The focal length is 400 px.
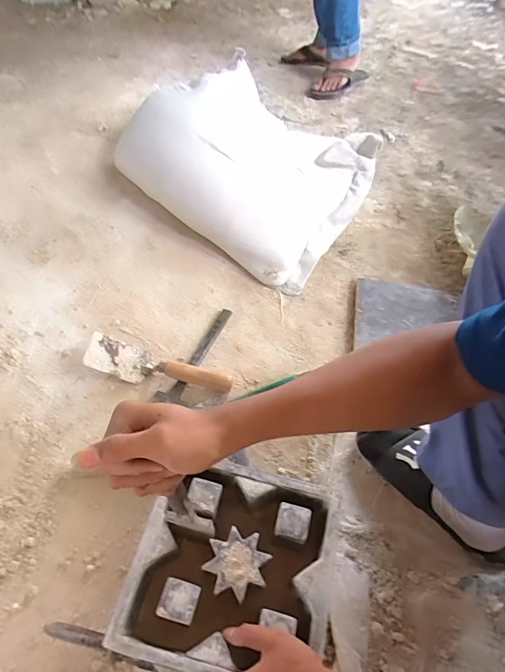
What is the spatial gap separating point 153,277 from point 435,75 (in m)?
1.75

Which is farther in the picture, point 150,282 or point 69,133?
point 69,133

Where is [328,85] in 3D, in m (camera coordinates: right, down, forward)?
(0.275, -0.897, 1.529)

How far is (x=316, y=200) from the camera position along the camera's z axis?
3.160ft

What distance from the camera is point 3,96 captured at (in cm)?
137.7

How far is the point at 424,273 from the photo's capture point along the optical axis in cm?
96.8

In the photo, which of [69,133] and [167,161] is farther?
[69,133]

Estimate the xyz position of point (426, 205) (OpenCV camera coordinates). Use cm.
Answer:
(48.2, -35.7, 113.8)

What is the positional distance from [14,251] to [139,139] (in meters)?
0.39

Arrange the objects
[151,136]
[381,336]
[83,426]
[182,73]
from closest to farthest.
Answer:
[83,426]
[381,336]
[151,136]
[182,73]

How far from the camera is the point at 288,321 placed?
0.85 metres

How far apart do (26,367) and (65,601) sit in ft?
1.39

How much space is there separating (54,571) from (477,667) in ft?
1.96

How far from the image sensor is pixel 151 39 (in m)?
1.83

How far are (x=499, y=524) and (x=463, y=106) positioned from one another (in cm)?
173.0

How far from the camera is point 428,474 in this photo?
56.8 centimetres

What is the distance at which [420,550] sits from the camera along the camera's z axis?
0.58 meters

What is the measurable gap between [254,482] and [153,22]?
218.6 centimetres

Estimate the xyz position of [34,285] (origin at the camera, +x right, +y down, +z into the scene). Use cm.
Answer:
(-47.7, -10.6, 88.6)

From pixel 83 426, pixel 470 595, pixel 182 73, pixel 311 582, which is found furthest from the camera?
pixel 182 73

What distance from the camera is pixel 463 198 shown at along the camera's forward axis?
47.74 inches

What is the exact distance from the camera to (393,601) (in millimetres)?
530

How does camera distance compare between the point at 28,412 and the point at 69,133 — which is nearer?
the point at 28,412
